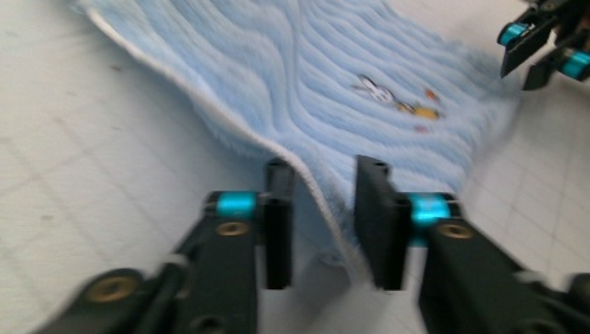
- The spot at pixel (455,99) and the spot at pixel (317,252): which of them is farther from the lens?
(a) the spot at pixel (455,99)
(b) the spot at pixel (317,252)
- (a)
- how far apart the spot at pixel (84,277) and the spot at pixel (195,215)
(a) 4.2cm
(b) 2.9cm
(c) 2.0cm
- (a)
- The spot at pixel (84,277) — depth?
(a) 6.6cm
(b) 10.1cm
- (b)
- How far back from the lens is the spot at pixel (351,308)?
(a) 3.2cm
(b) 6.1cm
(c) 1.7cm
(d) 11.6cm
- (d)
- Depth order question: does the spot at pixel (159,308) come after the spot at pixel (195,215) going away from the camera?
(a) Yes
(b) No
- (b)
- Estimate depth: the spot at pixel (31,185).
(a) 11.5cm
(b) 5.8cm
(c) 2.9cm
- (a)
- How far do you reckon the spot at pixel (31,185) is from the spot at pixel (351,308)?
(a) 13.2cm
(b) 9.2cm
- (a)
- In the actual world, the spot at pixel (455,99) is how far from the spot at pixel (159,308)?
(a) 37.1cm
(b) 104.7cm
(c) 22.1cm
(d) 62.3cm
- (c)
